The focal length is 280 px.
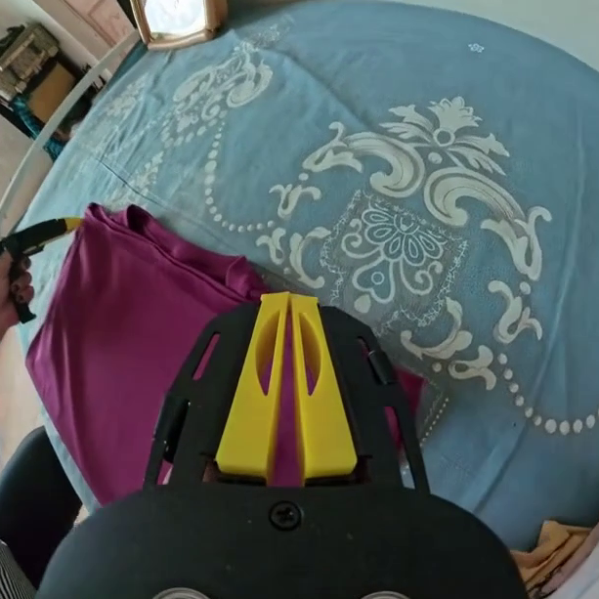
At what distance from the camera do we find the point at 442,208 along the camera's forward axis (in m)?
0.297

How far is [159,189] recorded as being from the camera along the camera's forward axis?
47.9 centimetres

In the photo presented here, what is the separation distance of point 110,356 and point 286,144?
1.526 feet

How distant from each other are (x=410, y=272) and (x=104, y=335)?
1.676ft

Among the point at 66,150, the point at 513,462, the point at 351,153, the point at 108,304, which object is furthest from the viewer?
the point at 66,150

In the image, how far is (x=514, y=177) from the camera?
0.889 feet

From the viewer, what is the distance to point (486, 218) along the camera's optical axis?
277mm

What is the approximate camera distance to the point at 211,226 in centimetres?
40.4

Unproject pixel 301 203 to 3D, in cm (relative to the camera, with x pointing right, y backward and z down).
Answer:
(0.3, -36.1, -13.0)

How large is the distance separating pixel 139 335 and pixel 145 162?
1.343 ft

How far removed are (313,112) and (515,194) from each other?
0.329 m

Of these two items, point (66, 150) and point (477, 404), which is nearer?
point (477, 404)

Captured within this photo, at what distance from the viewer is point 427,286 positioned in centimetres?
28.4

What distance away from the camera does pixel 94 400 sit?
1.306 ft

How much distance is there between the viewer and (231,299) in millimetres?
345

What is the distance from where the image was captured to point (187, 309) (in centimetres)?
37.7

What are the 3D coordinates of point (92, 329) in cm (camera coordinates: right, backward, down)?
(-40.3, -44.1, 5.7)

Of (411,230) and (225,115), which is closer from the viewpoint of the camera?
(411,230)

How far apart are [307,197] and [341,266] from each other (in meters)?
0.113

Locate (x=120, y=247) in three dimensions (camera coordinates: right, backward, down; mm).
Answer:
(-351, -467, -104)

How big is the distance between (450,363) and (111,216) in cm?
63.5

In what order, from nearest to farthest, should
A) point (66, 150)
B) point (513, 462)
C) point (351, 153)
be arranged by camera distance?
point (513, 462) → point (351, 153) → point (66, 150)

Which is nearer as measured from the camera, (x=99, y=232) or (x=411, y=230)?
(x=411, y=230)
